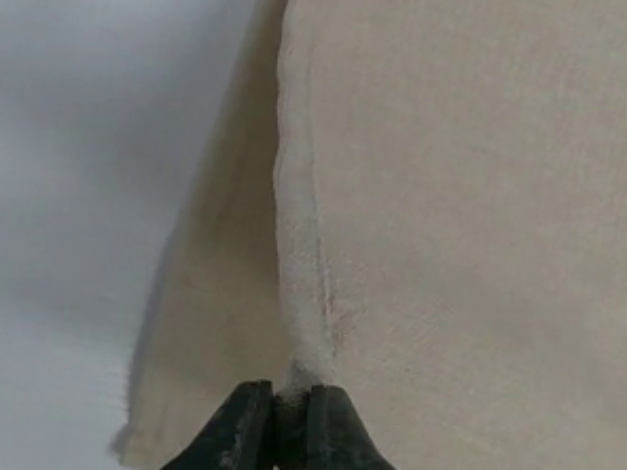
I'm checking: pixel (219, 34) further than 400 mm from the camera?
no
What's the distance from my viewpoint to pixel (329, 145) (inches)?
Its depth is about 9.1 in.
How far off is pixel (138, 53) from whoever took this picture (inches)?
8.4 in.
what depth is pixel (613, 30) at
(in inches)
The depth is 10.0 in.
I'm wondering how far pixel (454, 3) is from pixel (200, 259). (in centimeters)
It's about 10.0 cm.
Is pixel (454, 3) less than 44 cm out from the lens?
yes
